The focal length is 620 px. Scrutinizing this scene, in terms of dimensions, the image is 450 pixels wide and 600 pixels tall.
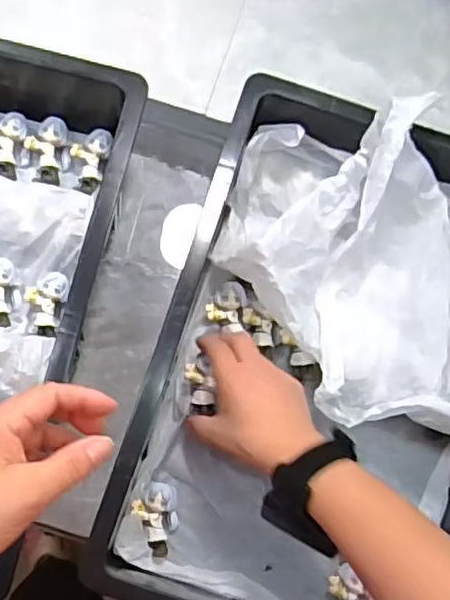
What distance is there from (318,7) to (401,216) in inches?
10.48

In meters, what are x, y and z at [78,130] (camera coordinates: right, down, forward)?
(-0.143, -0.155, 0.619)

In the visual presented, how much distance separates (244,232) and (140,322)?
0.12m

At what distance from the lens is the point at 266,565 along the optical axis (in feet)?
1.73

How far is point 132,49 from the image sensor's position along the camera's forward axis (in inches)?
27.11

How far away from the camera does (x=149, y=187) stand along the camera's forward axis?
0.64 metres

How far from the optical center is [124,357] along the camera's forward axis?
57.6cm

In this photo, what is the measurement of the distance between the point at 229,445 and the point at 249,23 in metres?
0.45

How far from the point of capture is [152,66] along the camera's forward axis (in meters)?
0.69

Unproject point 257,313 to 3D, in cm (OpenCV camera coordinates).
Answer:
(2.6, 1.7, 58.6)

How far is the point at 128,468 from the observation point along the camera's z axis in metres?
0.46

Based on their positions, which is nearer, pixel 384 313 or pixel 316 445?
pixel 316 445

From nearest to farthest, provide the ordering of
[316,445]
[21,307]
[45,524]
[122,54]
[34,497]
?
1. [34,497]
2. [316,445]
3. [45,524]
4. [21,307]
5. [122,54]

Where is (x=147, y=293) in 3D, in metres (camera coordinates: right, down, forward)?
(-0.077, -0.002, 0.603)

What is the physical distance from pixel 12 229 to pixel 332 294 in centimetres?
29.5

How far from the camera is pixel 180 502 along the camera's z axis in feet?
1.75

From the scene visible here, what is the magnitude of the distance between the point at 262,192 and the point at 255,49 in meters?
0.17

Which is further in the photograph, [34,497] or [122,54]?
[122,54]

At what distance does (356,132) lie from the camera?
0.58 metres

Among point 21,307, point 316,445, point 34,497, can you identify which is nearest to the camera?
point 34,497

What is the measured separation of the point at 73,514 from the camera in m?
0.52

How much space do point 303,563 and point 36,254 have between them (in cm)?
36.7

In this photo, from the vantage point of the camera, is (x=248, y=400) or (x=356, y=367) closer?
(x=248, y=400)
